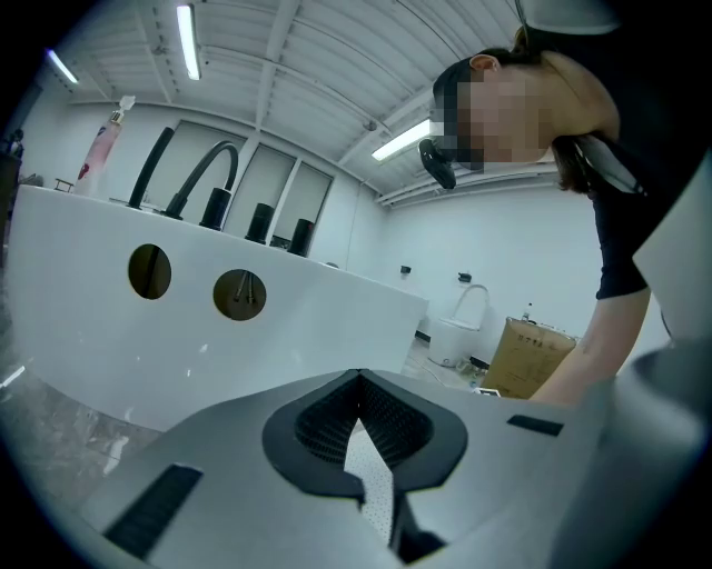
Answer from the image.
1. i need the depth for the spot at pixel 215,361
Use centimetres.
28 centimetres
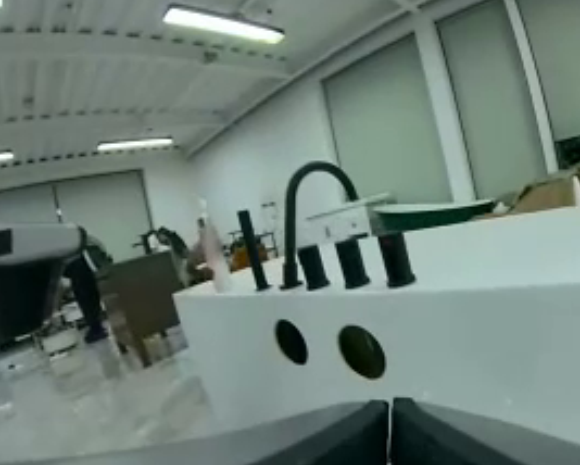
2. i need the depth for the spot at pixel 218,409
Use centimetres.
121 centimetres
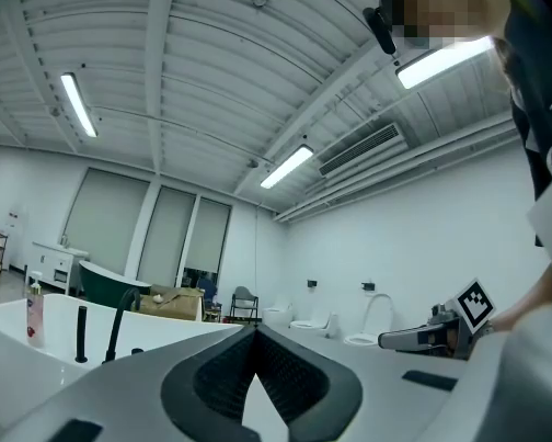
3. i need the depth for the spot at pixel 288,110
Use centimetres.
191 centimetres
